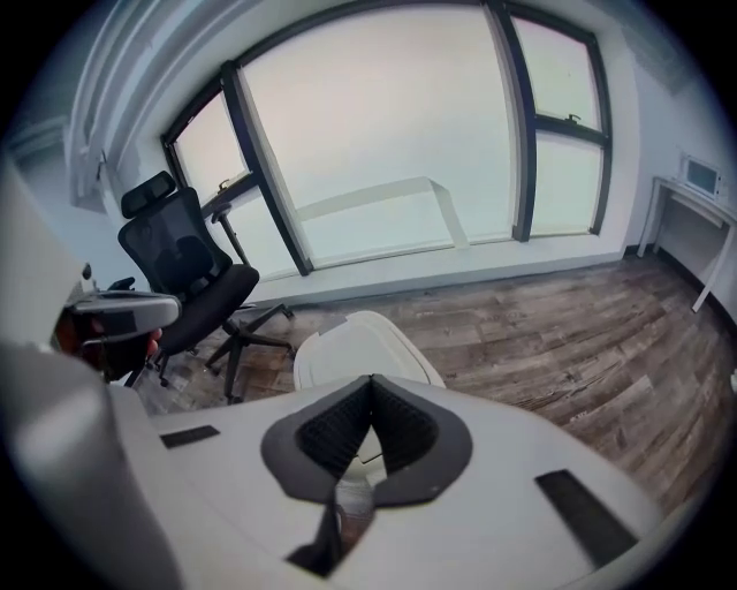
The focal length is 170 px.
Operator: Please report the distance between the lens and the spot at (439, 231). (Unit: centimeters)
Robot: 114.1 cm
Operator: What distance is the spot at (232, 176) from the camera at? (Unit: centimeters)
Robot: 97.2 cm
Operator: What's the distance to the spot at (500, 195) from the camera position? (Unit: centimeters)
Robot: 92.4 cm
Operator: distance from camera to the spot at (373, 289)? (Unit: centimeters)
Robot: 106.4 cm
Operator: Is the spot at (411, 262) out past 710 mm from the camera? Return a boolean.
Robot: true
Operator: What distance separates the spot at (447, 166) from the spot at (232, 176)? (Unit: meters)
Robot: 1.526 m
